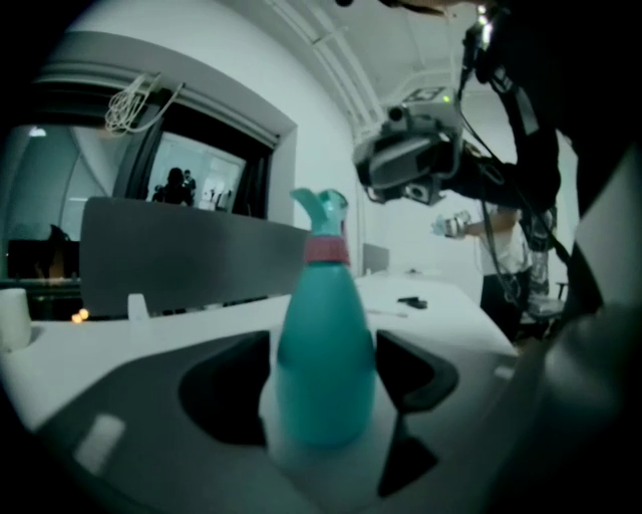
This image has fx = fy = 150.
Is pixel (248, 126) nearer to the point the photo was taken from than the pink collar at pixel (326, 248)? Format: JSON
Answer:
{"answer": false}
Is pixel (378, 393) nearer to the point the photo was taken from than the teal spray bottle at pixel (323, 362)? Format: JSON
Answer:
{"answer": false}
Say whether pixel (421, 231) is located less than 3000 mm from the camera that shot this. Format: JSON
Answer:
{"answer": true}
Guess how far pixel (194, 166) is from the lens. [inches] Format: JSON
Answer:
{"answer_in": 29.5}
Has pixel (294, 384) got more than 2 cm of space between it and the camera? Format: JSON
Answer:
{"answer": true}
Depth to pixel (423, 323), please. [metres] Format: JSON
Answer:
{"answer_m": 0.268}
